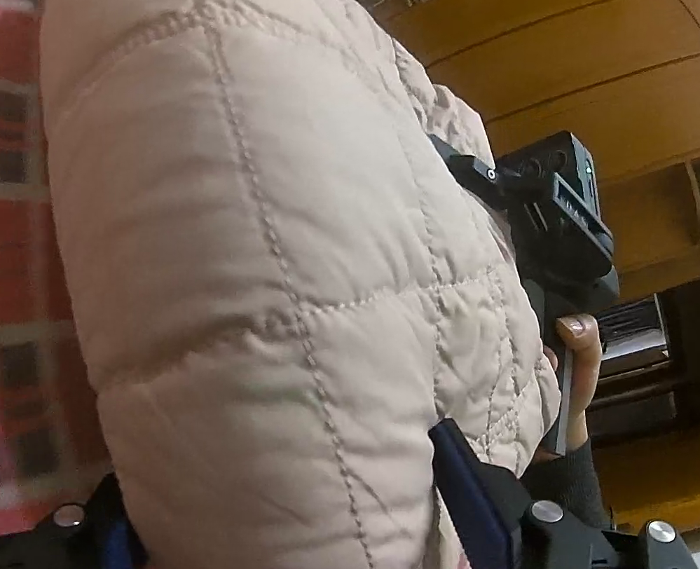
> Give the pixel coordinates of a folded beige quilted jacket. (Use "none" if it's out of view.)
<258, 230>
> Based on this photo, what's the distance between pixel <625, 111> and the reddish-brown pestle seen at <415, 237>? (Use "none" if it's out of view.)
none
